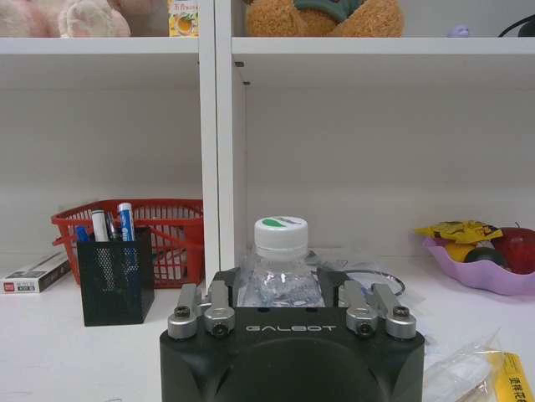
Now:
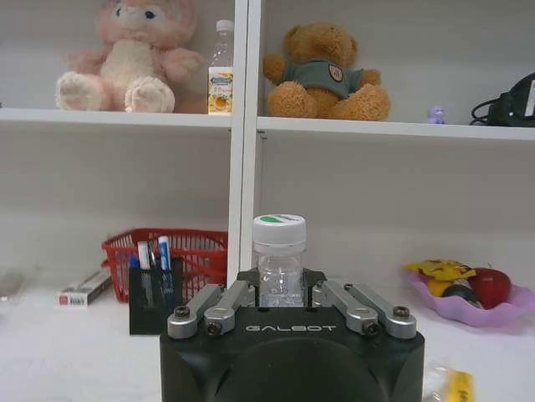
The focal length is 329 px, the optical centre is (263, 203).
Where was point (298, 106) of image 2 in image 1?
[285, 23]
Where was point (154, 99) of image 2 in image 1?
[96, 22]
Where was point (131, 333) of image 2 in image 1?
[87, 324]
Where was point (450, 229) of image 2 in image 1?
[467, 185]
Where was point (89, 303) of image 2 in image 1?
[43, 289]
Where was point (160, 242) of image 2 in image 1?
[121, 210]
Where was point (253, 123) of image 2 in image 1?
[227, 47]
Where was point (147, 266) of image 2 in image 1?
[104, 240]
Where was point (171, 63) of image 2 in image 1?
out of view
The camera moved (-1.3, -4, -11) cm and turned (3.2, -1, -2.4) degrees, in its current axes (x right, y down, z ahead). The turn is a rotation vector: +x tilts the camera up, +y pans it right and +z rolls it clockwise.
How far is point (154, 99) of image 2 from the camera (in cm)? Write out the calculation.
Match in image 1: (96, 22)
Lens distortion: small
Without the rotation = (96, 22) rotated by (-3.2, 1, 2.4) degrees = (115, 40)
Disparity in y = 40 - 99 = -59 px
Pixels from centre = 40 - 203 = -163 px
Depth = (focal length · move down - pixels from centre · move ahead) / disparity = (329 · (-4) - (-163) · (-11)) / (-59) = (-1316 - 1793) / (-59) = -3109 / (-59) = 52.7 cm
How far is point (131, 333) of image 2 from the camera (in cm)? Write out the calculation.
Match in image 1: (87, 324)
Lens distortion: small
Without the rotation = (87, 324) rotated by (-3.2, 1, 2.4) degrees = (85, 337)
Disparity in x = 85 - 131 = -46 px
Pixels from centre = 85 - 263 = -178 px
Depth = (focal length · move right - pixels from centre · move ahead) / disparity = (329 · (-1.3) - (-178) · (-11)) / (-46) = (-427.7 - 1958) / (-46) = -2385.7 / (-46) = 51.9 cm
